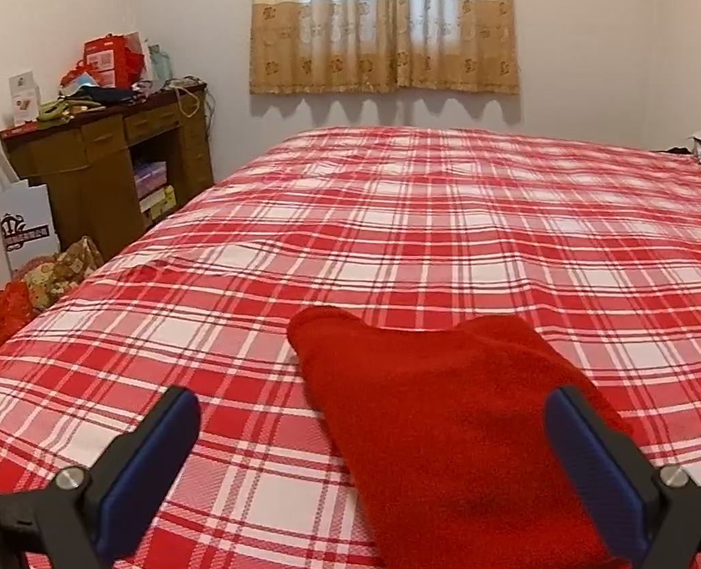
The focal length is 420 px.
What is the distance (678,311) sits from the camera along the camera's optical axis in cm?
39.9

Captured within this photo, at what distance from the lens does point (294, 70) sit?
6.919 feet

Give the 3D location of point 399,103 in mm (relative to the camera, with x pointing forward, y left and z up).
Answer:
(2171, -271, 1017)

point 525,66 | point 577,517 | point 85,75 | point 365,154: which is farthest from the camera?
point 525,66

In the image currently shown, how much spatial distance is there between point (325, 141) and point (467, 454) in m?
1.18

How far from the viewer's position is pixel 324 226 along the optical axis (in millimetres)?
638

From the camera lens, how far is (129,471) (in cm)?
7.3

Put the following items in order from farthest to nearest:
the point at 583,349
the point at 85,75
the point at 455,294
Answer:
the point at 85,75 → the point at 455,294 → the point at 583,349

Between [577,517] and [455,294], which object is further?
[455,294]

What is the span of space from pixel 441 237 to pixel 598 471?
1.807ft

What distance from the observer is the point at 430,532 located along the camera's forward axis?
18.9cm

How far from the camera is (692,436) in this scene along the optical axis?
245mm

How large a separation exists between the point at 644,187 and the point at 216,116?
92.71 inches

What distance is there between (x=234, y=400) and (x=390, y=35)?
2148 mm

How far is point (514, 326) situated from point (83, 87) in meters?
1.94

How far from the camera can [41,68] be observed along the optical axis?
1.47 meters

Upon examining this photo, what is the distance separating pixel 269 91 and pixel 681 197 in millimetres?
2127

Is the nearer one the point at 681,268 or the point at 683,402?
the point at 683,402

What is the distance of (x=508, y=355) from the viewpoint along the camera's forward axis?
0.29m

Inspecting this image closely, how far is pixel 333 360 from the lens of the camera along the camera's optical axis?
0.32m

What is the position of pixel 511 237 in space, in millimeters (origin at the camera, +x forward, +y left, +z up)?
(593, -244, 71)

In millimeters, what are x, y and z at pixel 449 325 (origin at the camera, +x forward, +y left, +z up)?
(420, -102, -43)
